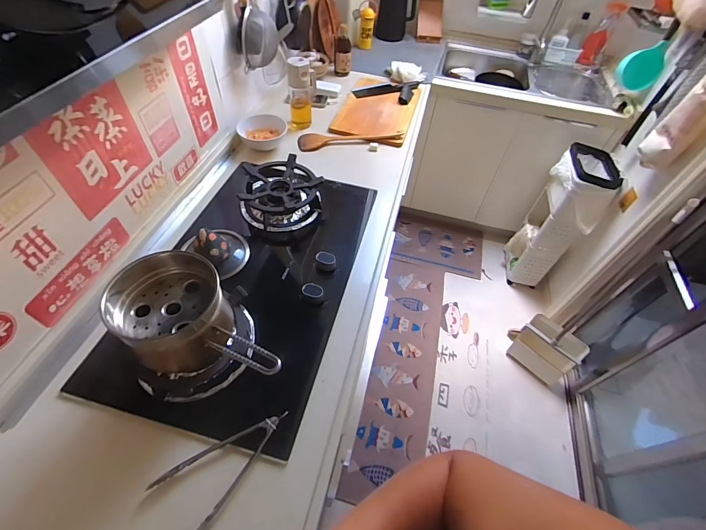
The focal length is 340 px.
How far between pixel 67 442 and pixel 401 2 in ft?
6.395

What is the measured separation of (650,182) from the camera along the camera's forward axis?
1.148m

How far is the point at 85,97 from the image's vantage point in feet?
2.068

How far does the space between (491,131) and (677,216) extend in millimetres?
794

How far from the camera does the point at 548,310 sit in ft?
5.328

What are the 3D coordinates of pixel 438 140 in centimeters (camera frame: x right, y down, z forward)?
(41.5, -60.4, 166.7)

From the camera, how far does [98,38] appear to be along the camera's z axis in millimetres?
867

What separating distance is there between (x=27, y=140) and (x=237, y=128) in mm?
598

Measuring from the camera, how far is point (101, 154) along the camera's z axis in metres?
0.682

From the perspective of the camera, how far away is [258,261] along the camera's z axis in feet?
4.610

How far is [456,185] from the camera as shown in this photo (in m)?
1.809

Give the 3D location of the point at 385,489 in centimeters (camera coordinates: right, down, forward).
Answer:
(3.7, 25.3, 38.6)

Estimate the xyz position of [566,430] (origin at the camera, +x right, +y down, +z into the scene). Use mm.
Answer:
(857, 663, 1375)

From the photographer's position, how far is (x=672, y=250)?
1120mm

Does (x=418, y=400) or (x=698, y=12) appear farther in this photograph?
(x=418, y=400)

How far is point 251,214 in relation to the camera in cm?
91.1

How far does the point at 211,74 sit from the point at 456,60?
4.306ft

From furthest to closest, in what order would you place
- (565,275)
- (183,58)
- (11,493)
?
(565,275) > (183,58) > (11,493)

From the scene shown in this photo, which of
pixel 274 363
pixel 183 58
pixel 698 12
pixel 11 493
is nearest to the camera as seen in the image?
pixel 274 363

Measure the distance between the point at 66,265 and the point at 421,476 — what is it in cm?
73.1

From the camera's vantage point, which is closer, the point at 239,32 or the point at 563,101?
the point at 239,32

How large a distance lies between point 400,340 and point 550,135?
112.4 centimetres

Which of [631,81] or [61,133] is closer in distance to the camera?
[61,133]
